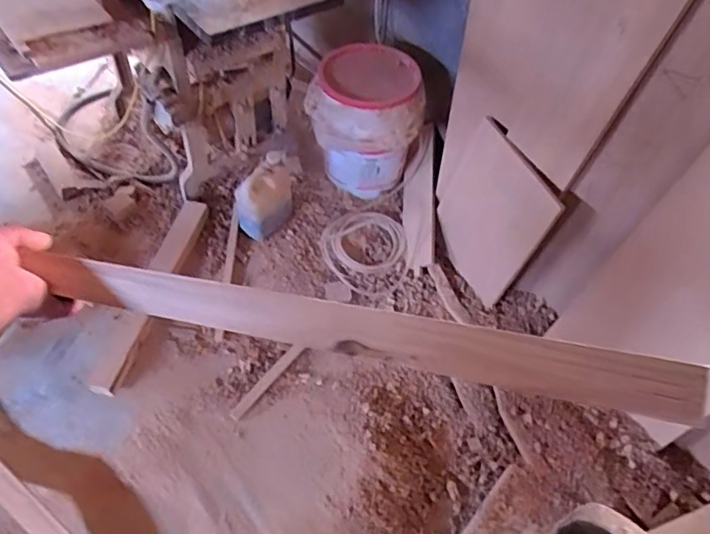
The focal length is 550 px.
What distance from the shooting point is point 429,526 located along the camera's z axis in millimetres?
1273

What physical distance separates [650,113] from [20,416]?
1.603 metres

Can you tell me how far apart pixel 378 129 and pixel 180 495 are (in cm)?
111.3

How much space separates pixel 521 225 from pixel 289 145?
848 millimetres

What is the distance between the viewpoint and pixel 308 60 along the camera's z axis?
7.832 feet

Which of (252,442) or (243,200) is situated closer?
(252,442)

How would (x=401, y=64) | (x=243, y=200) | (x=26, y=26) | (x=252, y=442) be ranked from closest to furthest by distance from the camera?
1. (x=26, y=26)
2. (x=252, y=442)
3. (x=243, y=200)
4. (x=401, y=64)

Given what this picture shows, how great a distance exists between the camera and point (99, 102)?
2096 mm

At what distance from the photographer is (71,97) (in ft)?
6.986

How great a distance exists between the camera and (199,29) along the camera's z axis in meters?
1.168

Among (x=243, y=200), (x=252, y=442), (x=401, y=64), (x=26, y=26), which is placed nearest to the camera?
(x=26, y=26)

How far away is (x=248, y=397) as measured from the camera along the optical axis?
1447 mm

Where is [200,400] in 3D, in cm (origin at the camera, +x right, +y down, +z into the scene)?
(-40.0, 34.4, 142.8)

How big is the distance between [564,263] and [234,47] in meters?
1.044

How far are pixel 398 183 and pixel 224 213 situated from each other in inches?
23.23

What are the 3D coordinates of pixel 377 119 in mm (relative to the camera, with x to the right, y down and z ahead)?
(66, -435, 1624)

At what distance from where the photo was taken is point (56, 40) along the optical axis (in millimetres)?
1195

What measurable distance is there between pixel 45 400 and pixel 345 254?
0.891 meters

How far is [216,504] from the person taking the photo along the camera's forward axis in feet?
4.293

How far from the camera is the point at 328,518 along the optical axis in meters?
1.265

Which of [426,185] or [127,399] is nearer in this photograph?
[127,399]

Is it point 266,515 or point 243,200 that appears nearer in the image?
point 266,515

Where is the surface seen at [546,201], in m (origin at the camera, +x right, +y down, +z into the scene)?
(0.496, -0.169, 1.426)
